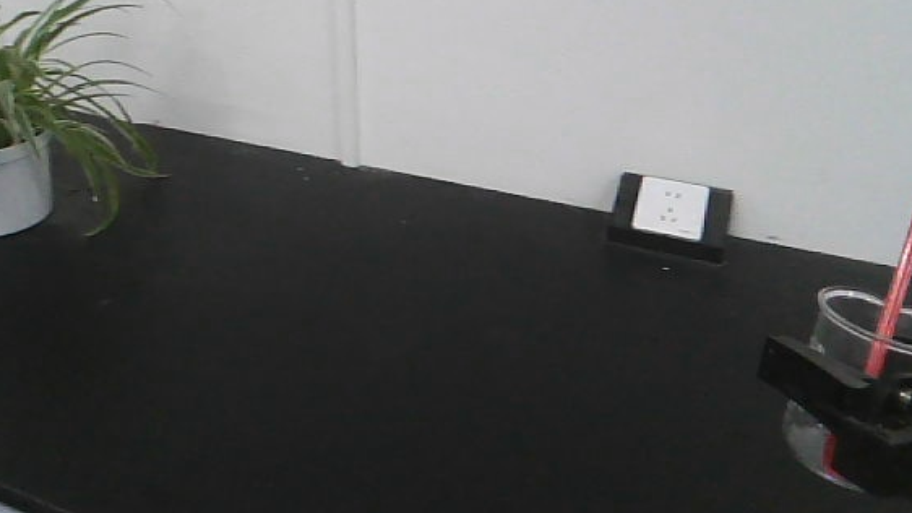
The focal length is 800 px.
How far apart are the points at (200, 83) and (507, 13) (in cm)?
57.1
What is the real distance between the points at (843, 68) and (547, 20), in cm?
37.1
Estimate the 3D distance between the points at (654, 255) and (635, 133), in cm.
17.4
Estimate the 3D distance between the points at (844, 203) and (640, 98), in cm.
29.3
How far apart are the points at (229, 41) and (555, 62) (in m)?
0.551
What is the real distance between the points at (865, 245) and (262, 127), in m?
0.927
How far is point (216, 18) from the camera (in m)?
1.328
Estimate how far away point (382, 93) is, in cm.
125.4
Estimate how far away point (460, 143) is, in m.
1.227
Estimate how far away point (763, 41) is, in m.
1.006
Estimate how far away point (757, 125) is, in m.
1.047
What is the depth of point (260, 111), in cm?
136.0
